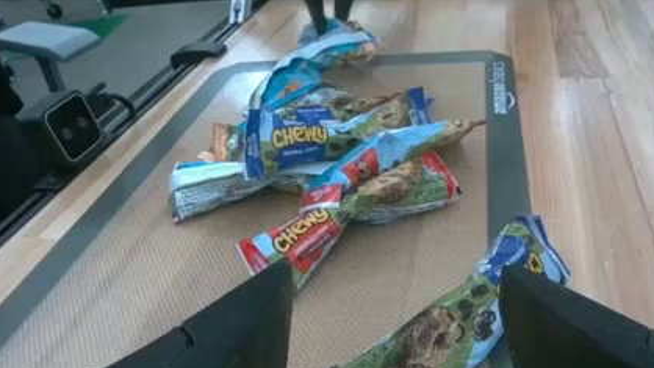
Along the camera's viewing axis, the surface at (484, 245) is 0.274m out.
From the lens, the surface at (493, 41) is about 0.490m away.
Along the optical axis, the surface at (263, 193) is offset behind the surface at (302, 276) by 0.078m.
In camera coordinates, the surface at (61, 126) has a depth of 0.391m.
The surface at (168, 157) lies at roughly 0.406m from the camera.
The surface at (598, 60) is at a depth of 0.423m.
